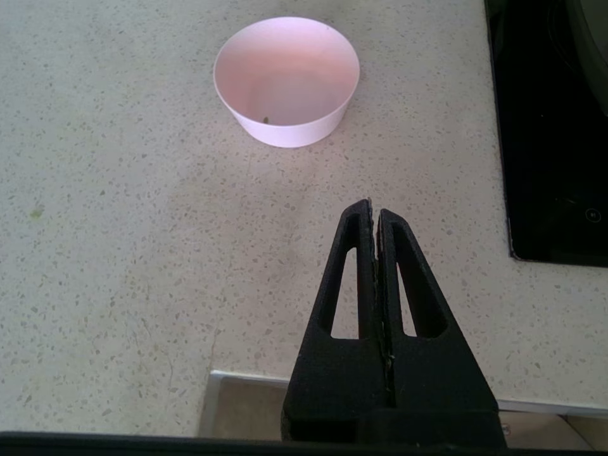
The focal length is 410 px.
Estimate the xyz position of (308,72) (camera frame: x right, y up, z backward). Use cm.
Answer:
(0.5, 14.4, -38.3)

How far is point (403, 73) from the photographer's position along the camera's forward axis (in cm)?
38.7

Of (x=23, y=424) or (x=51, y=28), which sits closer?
(x=23, y=424)

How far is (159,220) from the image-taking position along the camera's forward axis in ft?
1.079

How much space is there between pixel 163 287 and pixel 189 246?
0.116 ft

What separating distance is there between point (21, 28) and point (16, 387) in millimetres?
350

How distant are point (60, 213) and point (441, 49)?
37.0cm

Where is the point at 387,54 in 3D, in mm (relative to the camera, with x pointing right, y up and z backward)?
(82, 169, -399)

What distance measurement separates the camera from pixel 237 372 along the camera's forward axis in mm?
278

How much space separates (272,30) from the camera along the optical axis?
37.1cm

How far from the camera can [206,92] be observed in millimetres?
384

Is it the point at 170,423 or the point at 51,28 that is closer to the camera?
the point at 170,423

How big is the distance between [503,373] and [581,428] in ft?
0.214

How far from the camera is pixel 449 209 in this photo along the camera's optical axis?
320mm

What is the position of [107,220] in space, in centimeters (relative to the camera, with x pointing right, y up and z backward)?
(-15.3, 0.6, -33.2)

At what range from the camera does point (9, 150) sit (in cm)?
36.5

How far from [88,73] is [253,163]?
0.191 m

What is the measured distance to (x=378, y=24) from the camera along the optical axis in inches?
16.48

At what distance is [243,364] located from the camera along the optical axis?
0.280 m

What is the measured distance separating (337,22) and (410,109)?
132 mm
